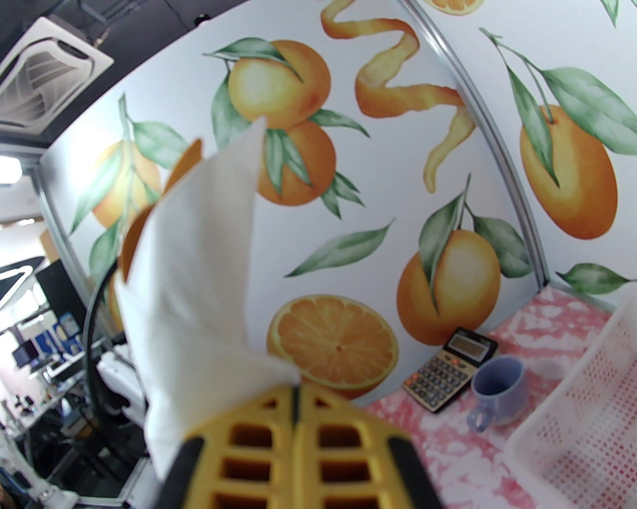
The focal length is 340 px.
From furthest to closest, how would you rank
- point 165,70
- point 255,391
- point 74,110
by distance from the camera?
point 74,110, point 165,70, point 255,391

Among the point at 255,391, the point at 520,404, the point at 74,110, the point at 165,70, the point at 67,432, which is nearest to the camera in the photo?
the point at 255,391

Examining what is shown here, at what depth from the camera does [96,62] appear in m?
1.738

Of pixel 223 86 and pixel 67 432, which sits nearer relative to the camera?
pixel 223 86

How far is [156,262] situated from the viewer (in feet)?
0.251

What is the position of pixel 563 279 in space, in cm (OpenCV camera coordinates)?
(63.5, 9.5, 58.9)

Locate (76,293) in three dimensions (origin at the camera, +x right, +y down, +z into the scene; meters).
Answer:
(-0.662, 0.158, 0.806)

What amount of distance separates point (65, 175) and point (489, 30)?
1.005 meters

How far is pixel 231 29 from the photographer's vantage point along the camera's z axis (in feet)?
2.025

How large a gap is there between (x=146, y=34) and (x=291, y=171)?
3.268 m

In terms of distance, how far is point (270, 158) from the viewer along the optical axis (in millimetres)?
660

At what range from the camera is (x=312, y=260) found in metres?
0.691

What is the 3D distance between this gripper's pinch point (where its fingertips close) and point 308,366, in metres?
0.681

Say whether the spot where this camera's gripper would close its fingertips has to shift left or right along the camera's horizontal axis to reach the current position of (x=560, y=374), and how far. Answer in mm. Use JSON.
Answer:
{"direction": "right", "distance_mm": 446}

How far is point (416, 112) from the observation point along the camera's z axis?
64.1 cm

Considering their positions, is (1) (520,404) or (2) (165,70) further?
(2) (165,70)

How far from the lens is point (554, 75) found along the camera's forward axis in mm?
354

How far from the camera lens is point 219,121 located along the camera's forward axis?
0.649 metres

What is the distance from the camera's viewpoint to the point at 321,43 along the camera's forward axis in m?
0.621

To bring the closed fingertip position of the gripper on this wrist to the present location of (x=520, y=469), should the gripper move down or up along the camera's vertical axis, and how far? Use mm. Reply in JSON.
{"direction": "down", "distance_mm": 198}

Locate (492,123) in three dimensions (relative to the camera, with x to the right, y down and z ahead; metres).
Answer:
(0.432, -0.262, 0.608)

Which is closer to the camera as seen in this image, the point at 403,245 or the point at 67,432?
the point at 403,245

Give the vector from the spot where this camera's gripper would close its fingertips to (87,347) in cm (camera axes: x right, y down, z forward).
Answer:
(-14.9, 2.6, 9.5)

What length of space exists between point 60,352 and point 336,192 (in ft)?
15.415

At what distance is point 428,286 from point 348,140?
0.361 metres

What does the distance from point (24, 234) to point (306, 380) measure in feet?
14.788

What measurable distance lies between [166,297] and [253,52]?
2.274ft
